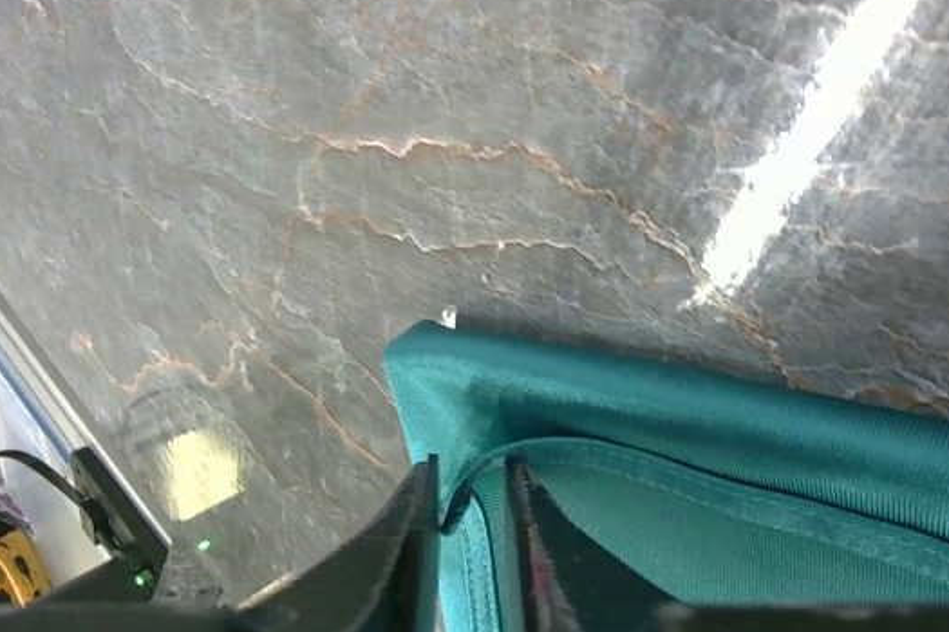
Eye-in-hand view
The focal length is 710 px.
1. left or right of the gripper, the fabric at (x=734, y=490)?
right
